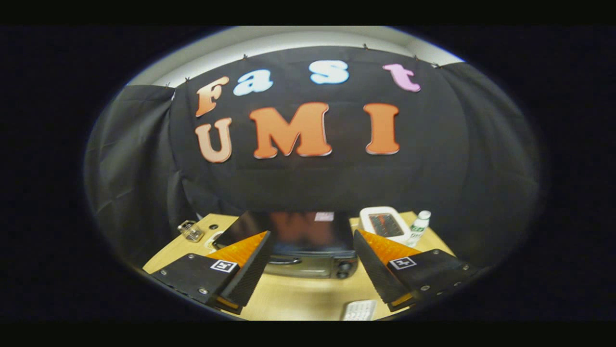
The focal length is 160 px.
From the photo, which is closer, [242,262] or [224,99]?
[242,262]

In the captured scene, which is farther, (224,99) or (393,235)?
(224,99)

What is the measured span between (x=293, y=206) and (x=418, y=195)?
0.61 meters

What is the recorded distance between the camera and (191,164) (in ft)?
2.52

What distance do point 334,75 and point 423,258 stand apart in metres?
0.73

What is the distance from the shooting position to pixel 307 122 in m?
0.60

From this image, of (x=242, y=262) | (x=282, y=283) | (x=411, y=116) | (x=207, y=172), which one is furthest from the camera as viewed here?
(x=207, y=172)

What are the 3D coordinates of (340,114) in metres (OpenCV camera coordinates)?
(0.116, -0.302, 0.584)

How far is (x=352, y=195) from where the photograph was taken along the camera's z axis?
0.67 m

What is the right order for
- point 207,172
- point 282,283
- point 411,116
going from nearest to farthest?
point 282,283
point 411,116
point 207,172

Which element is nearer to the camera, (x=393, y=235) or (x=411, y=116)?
(x=393, y=235)

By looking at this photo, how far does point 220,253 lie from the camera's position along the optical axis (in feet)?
0.29

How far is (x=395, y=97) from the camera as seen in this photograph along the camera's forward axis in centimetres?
53.3

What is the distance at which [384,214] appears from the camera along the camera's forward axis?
1.682 feet

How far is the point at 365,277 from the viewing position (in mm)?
323

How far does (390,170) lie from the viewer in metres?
0.62

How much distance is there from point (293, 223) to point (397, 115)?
636 millimetres

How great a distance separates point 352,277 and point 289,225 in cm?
24.3

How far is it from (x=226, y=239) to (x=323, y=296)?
0.999 ft

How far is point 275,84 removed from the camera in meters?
0.57

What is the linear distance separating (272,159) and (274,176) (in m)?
0.09

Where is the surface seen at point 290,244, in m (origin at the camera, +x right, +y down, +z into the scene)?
(-0.051, 0.175, 0.344)

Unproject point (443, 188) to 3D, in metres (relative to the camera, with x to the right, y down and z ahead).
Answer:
(0.681, 0.049, 0.604)
